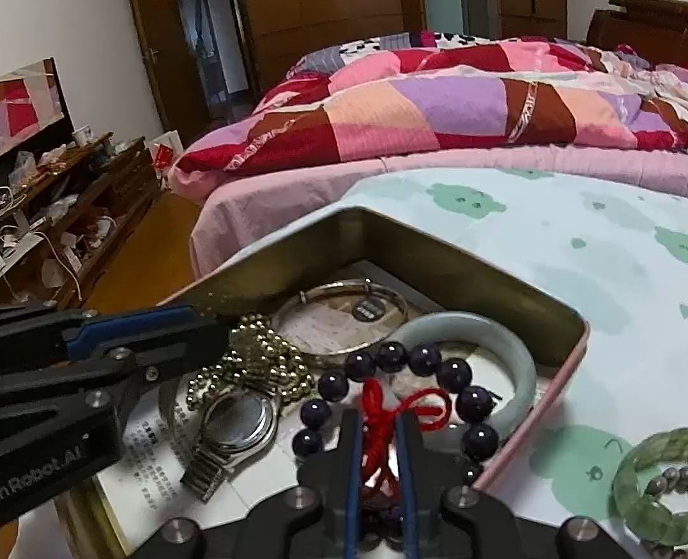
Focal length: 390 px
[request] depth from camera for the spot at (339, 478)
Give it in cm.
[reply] 8.3 cm
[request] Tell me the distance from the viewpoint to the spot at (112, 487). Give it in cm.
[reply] 13.2 cm
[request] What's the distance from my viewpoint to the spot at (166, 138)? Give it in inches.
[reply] 104.0 in
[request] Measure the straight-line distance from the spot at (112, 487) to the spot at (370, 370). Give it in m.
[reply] 0.127 m
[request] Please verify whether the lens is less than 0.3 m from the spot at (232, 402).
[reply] Yep
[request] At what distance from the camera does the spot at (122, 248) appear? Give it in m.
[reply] 1.740 m
